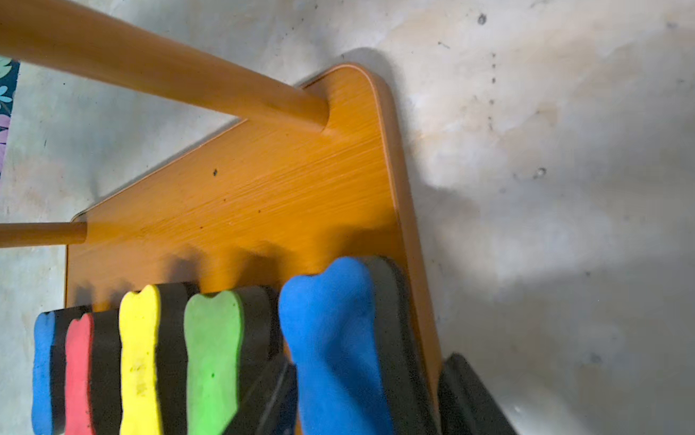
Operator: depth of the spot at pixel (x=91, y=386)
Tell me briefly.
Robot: Looks like 209 mm.
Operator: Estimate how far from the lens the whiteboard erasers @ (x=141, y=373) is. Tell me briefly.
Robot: 177 mm, roughly.
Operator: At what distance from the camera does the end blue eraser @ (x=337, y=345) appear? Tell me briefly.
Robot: Roughly 104 mm from the viewpoint.
